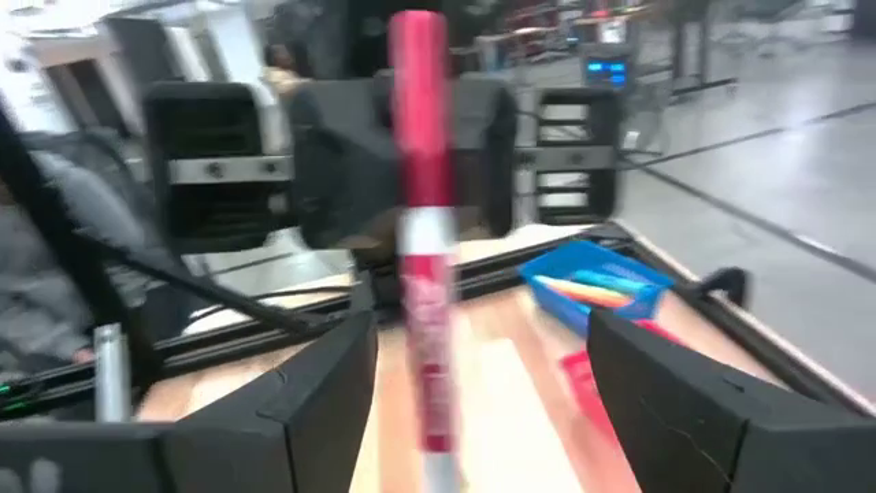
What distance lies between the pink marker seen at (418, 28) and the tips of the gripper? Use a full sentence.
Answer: The gap from the gripper tips to the pink marker seen at (418, 28) is around 0.075 metres.
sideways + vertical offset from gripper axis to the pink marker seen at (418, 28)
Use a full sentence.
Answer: To center the pink marker seen at (418, 28) on the tool axis, the gripper moves 0.016 metres to the left and 0.068 metres up.
